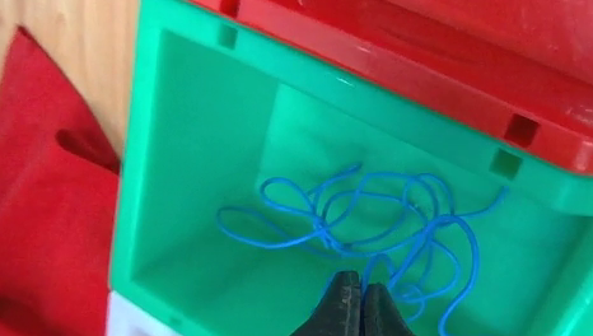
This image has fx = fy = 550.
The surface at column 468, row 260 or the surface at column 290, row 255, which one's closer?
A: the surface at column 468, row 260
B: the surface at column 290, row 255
A: the surface at column 468, row 260

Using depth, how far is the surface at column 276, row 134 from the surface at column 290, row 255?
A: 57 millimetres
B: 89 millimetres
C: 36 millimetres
A: 57 millimetres

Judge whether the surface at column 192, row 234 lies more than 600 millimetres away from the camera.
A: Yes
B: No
B: No

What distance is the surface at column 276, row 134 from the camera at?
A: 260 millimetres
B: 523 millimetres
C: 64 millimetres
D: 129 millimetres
A: 260 millimetres

